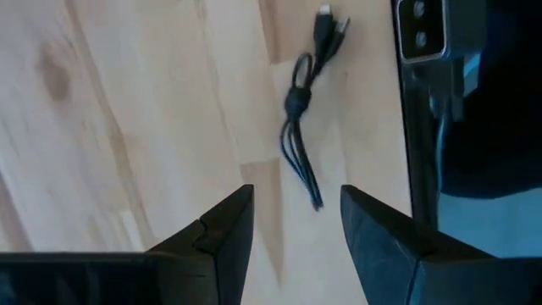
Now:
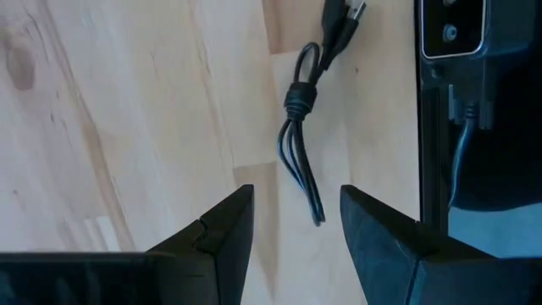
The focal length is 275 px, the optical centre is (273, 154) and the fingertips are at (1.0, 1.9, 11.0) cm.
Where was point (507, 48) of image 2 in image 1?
[467, 51]
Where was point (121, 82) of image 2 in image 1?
[143, 92]
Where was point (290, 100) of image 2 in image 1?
[289, 103]
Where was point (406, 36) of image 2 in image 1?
[387, 43]
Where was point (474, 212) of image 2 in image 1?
[464, 199]
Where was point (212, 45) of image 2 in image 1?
[220, 58]
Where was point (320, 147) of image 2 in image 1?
[317, 143]
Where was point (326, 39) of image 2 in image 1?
[318, 50]
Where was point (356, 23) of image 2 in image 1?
[342, 35]
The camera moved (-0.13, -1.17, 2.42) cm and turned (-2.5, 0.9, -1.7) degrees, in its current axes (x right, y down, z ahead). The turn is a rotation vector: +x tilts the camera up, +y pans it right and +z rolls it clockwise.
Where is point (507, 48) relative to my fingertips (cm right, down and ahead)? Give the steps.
Same point in image 1: (467, 51)
Lens distortion: small
With the camera's turn undone = (467, 51) rotated by (2.5, -0.9, 1.7) degrees = (467, 44)
Disparity in x = 467 − 507 = -40 px
Pixels from centre = 467 − 273 = 194 px
Depth = (focal length × move right − pixels from centre × move ahead) / disparity = (275 × (-0.13) − 194 × 2.42) / (-40) = (-35.75 − 469.48) / (-40) = -505.23 / (-40) = 12.6 cm
Right of the camera ≈ 10.9 cm
Down from the camera ≈ -4.9 cm
From the fingertips = (right, down, depth) − fingertips = (10.9, -4.9, 12.6) − (1.0, 1.9, 11.0) = (9.9, -6.8, 1.6) cm
Between the fingers? no
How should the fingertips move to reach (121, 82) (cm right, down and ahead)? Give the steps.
Same point in image 1: (143, 92)
Lens distortion: small
With the camera's turn undone = (143, 92) rotated by (2.5, -0.9, 1.7) degrees = (138, 75)
Disparity in x = 138 − 121 = 17 px
Pixels from centre = 138 − 273 = -135 px
Depth = (focal length × move right − pixels from centre × move ahead) / disparity = (275 × (-0.13) − (-135) × 2.42) / 17 = (-35.75 − (-326.7)) / 17 = 290.95 / 17 = 17.1 cm
Right of the camera = (x − centre x) × depth / focal length = (121 − 273) × 17.1 / 275 = -9.5 cm
Down from the camera = (y − centre y) × depth / focal length = (82 − 154) × 17.1 / 275 = -4.5 cm
From the fingertips = (right, down, depth) − fingertips = (-9.5, -4.5, 17.1) − (1.0, 1.9, 11.0) = (-10.5, -6.4, 6.1) cm
Between the fingers? no
